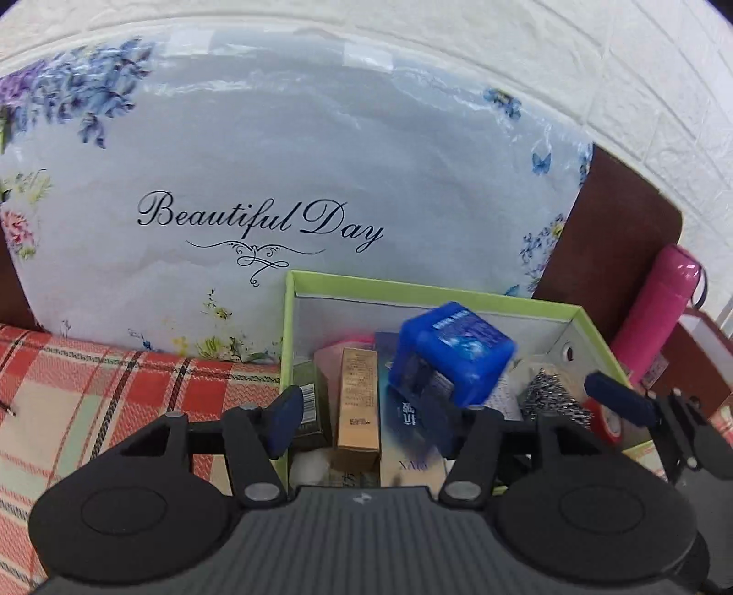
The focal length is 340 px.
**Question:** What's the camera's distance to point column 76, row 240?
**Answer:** 7.5 inches.

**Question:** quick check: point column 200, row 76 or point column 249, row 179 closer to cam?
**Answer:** Point column 200, row 76.

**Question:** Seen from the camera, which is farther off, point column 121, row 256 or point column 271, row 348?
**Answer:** Point column 271, row 348.

